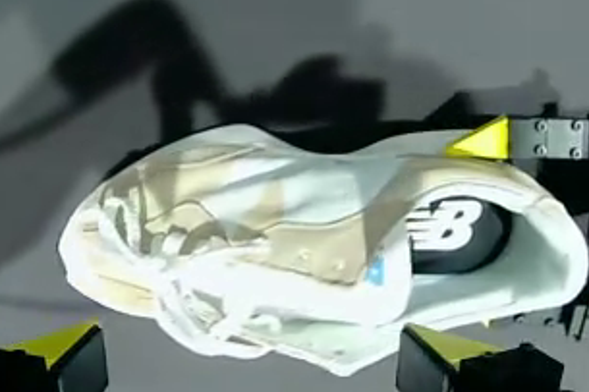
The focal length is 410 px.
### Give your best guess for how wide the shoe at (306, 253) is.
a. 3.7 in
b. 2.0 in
a

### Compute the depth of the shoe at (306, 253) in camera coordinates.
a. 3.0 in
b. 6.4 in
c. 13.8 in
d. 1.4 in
b

